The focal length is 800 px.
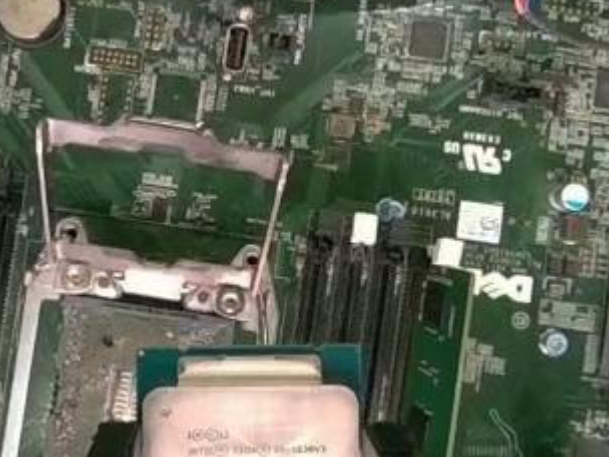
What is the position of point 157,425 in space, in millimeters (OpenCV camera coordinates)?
(-29, 38, 157)

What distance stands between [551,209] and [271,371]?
12.4cm

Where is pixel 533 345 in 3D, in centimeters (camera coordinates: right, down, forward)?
(6.8, 3.4, 25.2)

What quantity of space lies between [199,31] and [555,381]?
15.0cm

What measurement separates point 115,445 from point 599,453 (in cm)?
13.2

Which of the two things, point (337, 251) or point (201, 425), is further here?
point (337, 251)

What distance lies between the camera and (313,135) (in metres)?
0.243

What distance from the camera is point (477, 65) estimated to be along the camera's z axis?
24.8 cm

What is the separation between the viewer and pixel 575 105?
0.825 feet

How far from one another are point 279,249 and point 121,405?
0.065 metres

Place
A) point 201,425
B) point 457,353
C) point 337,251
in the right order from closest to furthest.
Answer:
point 201,425 → point 457,353 → point 337,251

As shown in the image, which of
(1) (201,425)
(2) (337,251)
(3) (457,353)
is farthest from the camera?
(2) (337,251)

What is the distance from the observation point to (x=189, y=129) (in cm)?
23.8

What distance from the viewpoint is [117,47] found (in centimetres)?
23.5

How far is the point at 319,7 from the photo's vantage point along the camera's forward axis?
0.795 feet

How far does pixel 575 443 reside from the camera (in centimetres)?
22.8

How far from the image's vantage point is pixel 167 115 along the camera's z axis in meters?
0.238

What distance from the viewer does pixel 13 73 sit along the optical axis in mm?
232

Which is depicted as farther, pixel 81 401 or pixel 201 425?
pixel 81 401

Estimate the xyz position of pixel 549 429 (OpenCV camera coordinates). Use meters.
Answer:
(0.072, 0.059, 0.253)

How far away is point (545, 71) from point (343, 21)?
6.3cm
